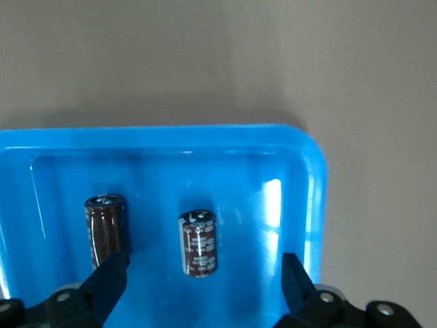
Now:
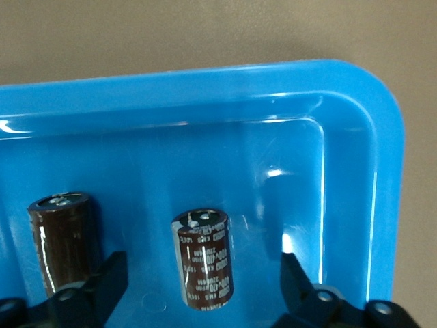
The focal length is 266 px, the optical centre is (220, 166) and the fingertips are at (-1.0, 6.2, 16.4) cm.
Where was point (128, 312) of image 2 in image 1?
[143, 281]
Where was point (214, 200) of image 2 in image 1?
[207, 204]
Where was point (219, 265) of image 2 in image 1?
[208, 248]
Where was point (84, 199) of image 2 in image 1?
[119, 200]
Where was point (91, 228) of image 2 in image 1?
[123, 220]
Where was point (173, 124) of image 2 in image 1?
[181, 152]
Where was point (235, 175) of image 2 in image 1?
[223, 188]
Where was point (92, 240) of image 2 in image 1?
[123, 227]
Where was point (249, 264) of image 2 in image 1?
[230, 249]
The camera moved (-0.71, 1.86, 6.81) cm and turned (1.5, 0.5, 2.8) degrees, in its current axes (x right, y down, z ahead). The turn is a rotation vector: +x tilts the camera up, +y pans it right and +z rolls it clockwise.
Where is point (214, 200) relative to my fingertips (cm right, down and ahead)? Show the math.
Match in image 1: (207, 204)
Lens distortion: small
With the camera's turn undone = (207, 204) rotated by (-1.5, -0.5, -2.8) degrees = (207, 212)
Disparity in y = 212 − 200 = 12 px
Pixels from centre = 212 − 166 = 46 px
Depth = (focal length × move down − pixels from centre × move ahead) / disparity = (266 × 1.86 − 46 × 6.81) / 12 = (494.76 − 313.26) / 12 = 181.5 / 12 = 15.1 cm
Right of the camera = (x − centre x) × depth / focal length = (214 − 220) × 15.1 / 266 = -0.3 cm
Down from the camera = (y − centre y) × depth / focal length = (200 − 166) × 15.1 / 266 = 1.9 cm
From the fingertips = (right, down, depth) − fingertips = (-0.3, 1.9, 15.1) − (-1.0, 6.2, 16.4) = (0.7, -4.3, -1.3) cm
Between the fingers? no
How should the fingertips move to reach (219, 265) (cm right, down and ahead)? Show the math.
Match in image 1: (208, 248)
Lens distortion: small
With the camera's turn undone = (208, 248) rotated by (-1.5, -0.5, -2.8) degrees = (210, 256)
Disparity in x = 210 − 219 = -9 px, too small to triangulate
Depth by eye ≈ 13.4 cm
Right of the camera = (x − centre x) × depth / focal length = (219 − 220) × 13.4 / 266 = -0.1 cm
Down from the camera = (y − centre y) × depth / focal length = (265 − 166) × 13.4 / 266 = 5.0 cm
From the fingertips = (right, down, depth) − fingertips = (-0.1, 5.0, 13.4) − (-1.0, 6.2, 16.4) = (0.9, -1.2, -3.0) cm
Between the fingers? maybe
